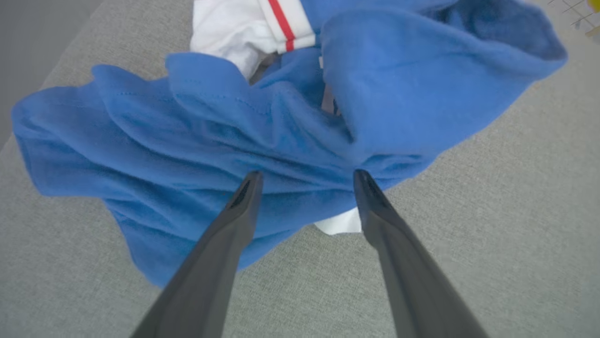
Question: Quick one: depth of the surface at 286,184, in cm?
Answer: Roughly 11.9 centimeters

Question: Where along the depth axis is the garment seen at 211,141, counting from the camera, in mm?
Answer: Roughly 125 millimeters

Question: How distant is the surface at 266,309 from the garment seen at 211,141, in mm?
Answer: Roughly 110 millimeters

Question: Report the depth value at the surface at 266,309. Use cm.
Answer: Roughly 14.3 centimeters

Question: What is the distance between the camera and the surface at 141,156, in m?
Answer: Roughly 0.125 meters

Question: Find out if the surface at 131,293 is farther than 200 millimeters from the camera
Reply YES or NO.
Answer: NO

